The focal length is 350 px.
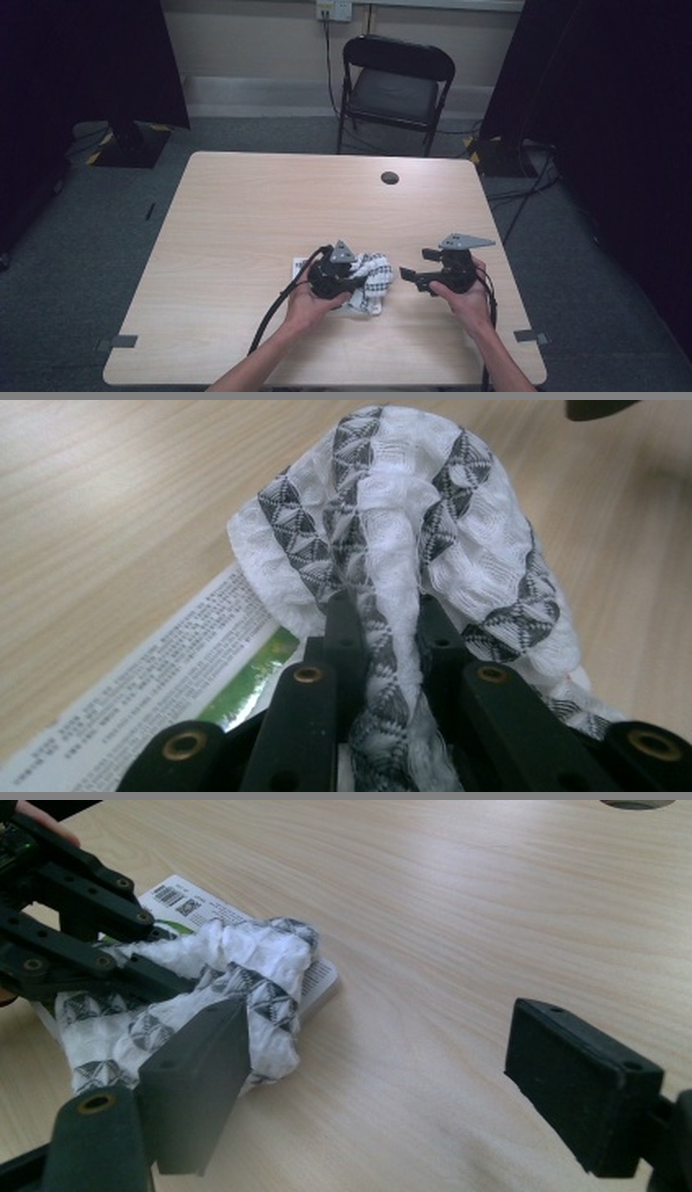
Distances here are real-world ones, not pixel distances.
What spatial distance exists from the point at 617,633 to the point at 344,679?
132mm

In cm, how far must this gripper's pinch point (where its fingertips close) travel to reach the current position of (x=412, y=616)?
3.7

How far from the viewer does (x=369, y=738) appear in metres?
0.070

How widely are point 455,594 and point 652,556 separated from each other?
15.0cm

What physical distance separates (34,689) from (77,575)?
0.043 m

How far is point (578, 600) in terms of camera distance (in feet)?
0.491

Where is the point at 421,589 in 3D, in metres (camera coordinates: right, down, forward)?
(0.018, -0.002, 0.084)

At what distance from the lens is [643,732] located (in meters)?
0.056

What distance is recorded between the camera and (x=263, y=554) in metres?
0.101

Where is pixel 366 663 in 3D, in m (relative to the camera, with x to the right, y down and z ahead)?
(0.005, 0.014, 0.074)

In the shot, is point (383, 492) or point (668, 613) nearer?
point (383, 492)

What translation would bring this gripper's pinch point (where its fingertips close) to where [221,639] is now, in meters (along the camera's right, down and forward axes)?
(-0.053, 0.009, 0.009)

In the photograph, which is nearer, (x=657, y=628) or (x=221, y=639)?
(x=221, y=639)

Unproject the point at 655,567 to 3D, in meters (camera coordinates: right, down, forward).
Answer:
(0.145, -0.013, 0.164)

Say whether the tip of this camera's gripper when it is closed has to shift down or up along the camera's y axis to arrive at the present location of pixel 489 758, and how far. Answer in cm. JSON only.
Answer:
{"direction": "down", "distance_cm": 2.1}

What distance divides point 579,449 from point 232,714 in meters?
0.234

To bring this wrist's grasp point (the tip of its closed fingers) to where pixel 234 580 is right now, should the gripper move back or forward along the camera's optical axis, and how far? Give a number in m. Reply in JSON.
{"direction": "forward", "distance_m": 0.020}

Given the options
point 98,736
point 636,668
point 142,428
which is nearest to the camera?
point 98,736

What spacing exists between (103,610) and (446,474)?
12.3 cm

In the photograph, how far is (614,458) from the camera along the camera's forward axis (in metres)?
0.206

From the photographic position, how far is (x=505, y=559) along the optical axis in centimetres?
7.9

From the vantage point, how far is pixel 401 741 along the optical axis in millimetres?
68

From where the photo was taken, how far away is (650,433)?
22.3 centimetres

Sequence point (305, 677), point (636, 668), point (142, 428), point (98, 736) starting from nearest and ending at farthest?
1. point (305, 677)
2. point (98, 736)
3. point (636, 668)
4. point (142, 428)

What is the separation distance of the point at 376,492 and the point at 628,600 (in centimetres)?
14.0

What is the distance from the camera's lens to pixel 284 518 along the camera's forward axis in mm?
100

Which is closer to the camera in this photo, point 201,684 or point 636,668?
point 201,684
